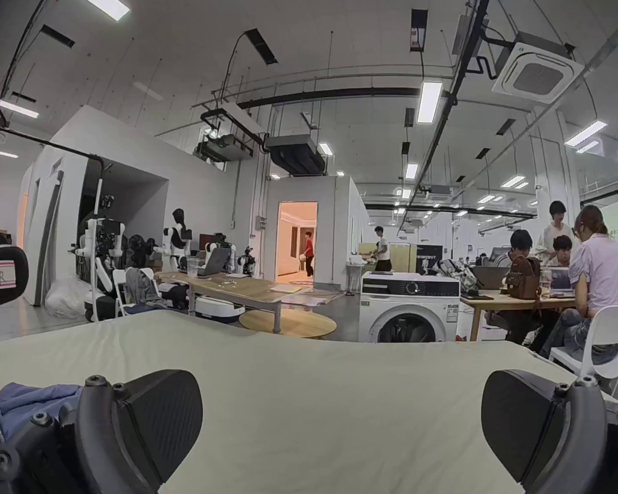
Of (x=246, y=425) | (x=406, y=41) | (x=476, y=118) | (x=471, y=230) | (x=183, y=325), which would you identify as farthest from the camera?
(x=471, y=230)

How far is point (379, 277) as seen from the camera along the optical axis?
1.396m

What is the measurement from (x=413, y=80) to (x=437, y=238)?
4.941m

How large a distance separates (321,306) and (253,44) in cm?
554.4

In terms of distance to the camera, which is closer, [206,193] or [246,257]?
[246,257]

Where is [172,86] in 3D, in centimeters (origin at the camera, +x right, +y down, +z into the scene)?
(-376.4, -421.1, 518.7)

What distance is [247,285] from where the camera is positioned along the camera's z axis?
1543mm

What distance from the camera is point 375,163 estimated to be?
8.552m

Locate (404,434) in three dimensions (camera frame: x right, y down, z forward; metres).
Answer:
(0.191, 0.402, 0.409)

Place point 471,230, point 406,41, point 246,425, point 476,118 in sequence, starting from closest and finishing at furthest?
1. point 246,425
2. point 406,41
3. point 476,118
4. point 471,230

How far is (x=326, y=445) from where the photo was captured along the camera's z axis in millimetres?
396

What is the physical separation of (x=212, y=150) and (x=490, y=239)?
875.9 cm

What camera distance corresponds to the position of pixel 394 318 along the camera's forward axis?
133.2cm

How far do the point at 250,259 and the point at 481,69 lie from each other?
14.990 feet

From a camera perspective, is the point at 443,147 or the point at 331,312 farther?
the point at 443,147

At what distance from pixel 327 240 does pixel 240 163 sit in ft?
10.220

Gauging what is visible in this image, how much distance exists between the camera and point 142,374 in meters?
0.573

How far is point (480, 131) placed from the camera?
6072 millimetres

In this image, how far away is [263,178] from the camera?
6589 mm

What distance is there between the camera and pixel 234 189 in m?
6.402

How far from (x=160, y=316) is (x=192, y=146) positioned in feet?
22.156

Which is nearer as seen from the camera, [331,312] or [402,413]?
[402,413]

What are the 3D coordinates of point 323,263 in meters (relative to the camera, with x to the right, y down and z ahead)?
(0.366, 0.426, 6.452)
